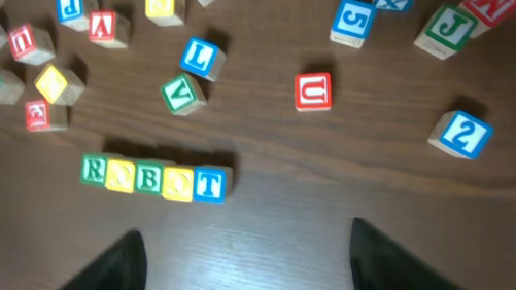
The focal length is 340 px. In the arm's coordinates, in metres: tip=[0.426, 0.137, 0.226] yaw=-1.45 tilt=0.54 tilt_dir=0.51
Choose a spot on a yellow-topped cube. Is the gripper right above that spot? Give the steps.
Yellow-topped cube: pixel (177, 176)
Spot straight below the gripper: (292, 183)
Offset right in the image: about -0.104 m
Offset up in the image: about 0.007 m
Image right, in the arm's axes = (cos(yaw), sin(yaw)) = (cos(-1.45), sin(-1.45)) = (0.121, -0.993)
Image up, in the arm's axes = (-sin(yaw), cos(yaw)) = (0.993, 0.121)
Move = offset right * image right + offset up * image up = -0.104 * (0.121, -0.993) + 0.007 * (0.993, 0.121) = (-0.006, 0.104) m
New position = tip + move = (0.426, 0.137) + (-0.006, 0.104) = (0.420, 0.241) m
Distance to move = sqrt((-0.006)^2 + 0.104^2) = 0.104 m
Lined up (within 0.02 m)? 0.104 >= 0.02, so no
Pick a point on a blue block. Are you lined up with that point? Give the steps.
Blue block: pixel (356, 12)
Spot straight below the gripper: (292, 183)
Offset right in the image: about 0.056 m
Offset up in the image: about 0.147 m
Image right, in the arm's axes = (cos(yaw), sin(yaw)) = (cos(-1.45), sin(-1.45)) = (0.121, -0.993)
Image up, in the arm's axes = (-sin(yaw), cos(yaw)) = (0.993, 0.121)
Move = offset right * image right + offset up * image up = 0.056 * (0.121, -0.993) + 0.147 * (0.993, 0.121) = (0.153, -0.038) m
New position = tip + move = (0.426, 0.137) + (0.153, -0.038) = (0.579, 0.099) m
Distance to move = sqrt(0.153^2 + (-0.038)^2) = 0.158 m
Lined up (within 0.02 m)? 0.158 >= 0.02, so no
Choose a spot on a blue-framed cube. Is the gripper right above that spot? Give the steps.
Blue-framed cube: pixel (203, 59)
Spot straight below the gripper: (292, 183)
Offset right in the image: about -0.079 m
Offset up in the image: about 0.115 m
Image right, in the arm's axes = (cos(yaw), sin(yaw)) = (cos(-1.45), sin(-1.45)) = (0.121, -0.993)
Image up, in the arm's axes = (-sin(yaw), cos(yaw)) = (0.993, 0.121)
Move = offset right * image right + offset up * image up = -0.079 * (0.121, -0.993) + 0.115 * (0.993, 0.121) = (0.105, 0.092) m
New position = tip + move = (0.426, 0.137) + (0.105, 0.092) = (0.531, 0.229) m
Distance to move = sqrt(0.105^2 + 0.092^2) = 0.140 m
Lined up (within 0.02 m)? 0.140 >= 0.02, so no
